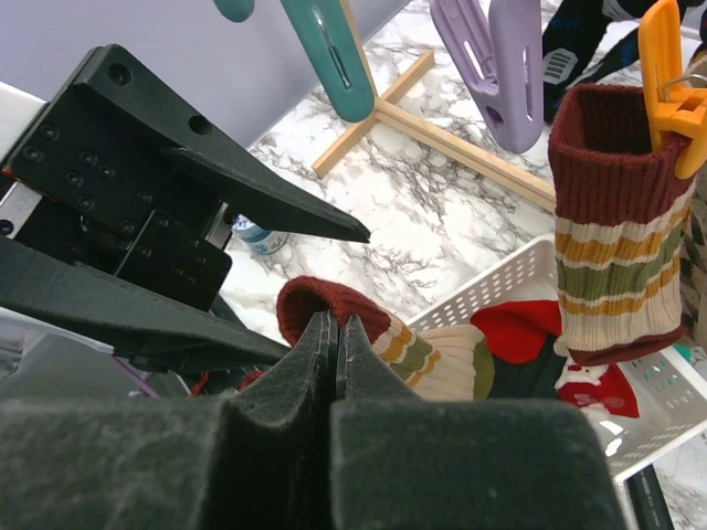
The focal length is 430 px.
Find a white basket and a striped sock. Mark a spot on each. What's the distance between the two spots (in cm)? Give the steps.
White basket: pixel (671, 391), depth ≈ 37.8 cm
Striped sock: pixel (622, 210), depth ≈ 16.5 cm
Offset across the image ≈ 21.9 cm
Depth offset = 37.8 − 16.5 = 21.3 cm
Distance = √(offset across the image² + depth offset²) = √(21.9² + 21.3²) = 30.5 cm
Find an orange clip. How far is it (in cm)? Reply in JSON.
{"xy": [676, 107], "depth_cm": 13.4}
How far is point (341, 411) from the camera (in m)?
0.033
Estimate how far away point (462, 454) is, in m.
0.030
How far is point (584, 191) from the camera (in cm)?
16.6
